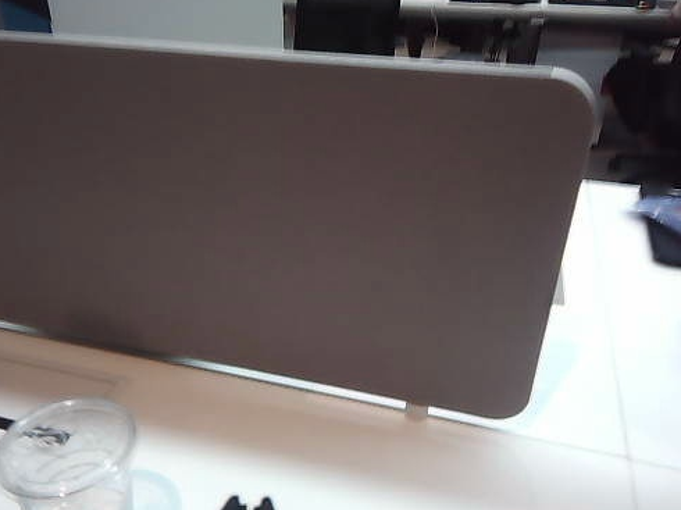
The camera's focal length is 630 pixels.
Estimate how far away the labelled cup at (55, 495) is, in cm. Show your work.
Physical span ≈ 8.8 cm
Edge pixels: (10, 495), (132, 495)
Span in pixels = 132 - 10 = 122 px
Distance from the camera = focal length · physical span / span in pixels = 630 · 8.8 / 122 = 45.4 cm
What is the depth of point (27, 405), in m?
0.660
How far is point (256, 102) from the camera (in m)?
0.519
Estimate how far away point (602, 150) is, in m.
3.381
